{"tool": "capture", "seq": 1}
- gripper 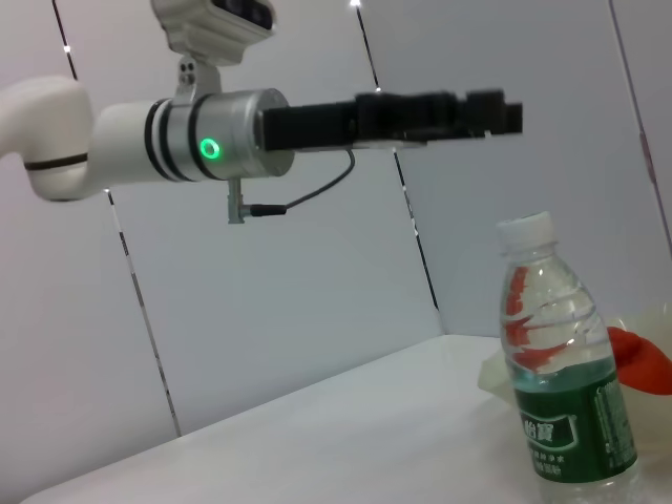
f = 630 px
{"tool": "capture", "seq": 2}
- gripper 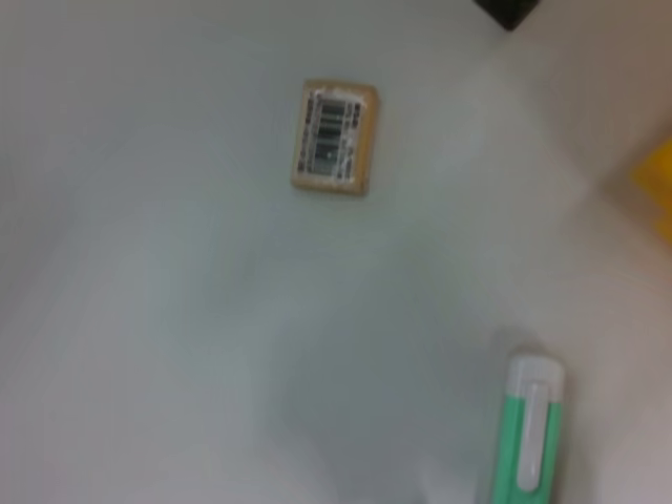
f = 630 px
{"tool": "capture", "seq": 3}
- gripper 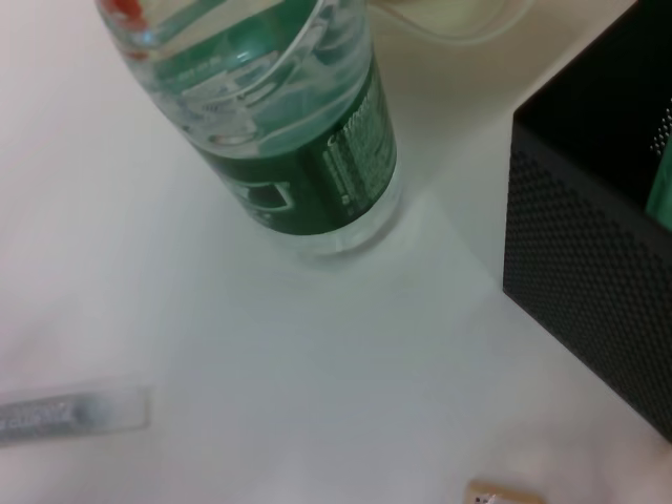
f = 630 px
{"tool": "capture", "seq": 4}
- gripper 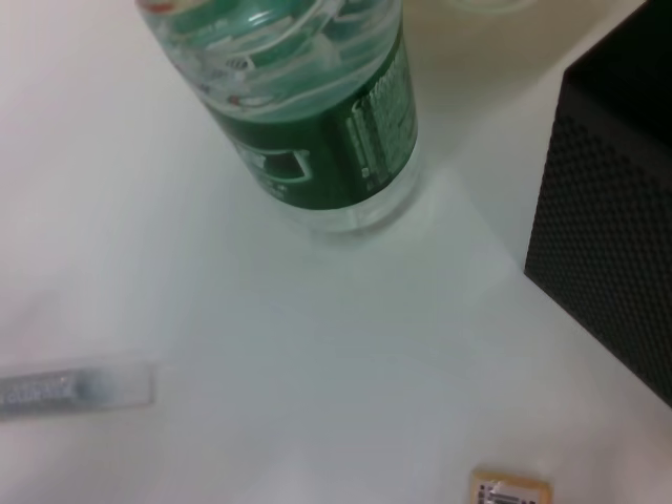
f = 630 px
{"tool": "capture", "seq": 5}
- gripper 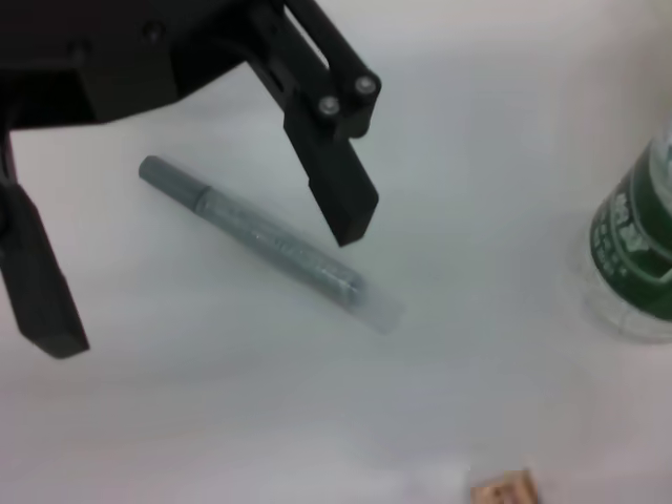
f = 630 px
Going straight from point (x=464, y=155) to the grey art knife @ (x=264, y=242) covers 102mm.
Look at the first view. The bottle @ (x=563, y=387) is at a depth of 352mm.
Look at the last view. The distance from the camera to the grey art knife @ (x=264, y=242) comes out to 263mm.
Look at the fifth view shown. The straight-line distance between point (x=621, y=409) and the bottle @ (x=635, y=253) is 67mm.
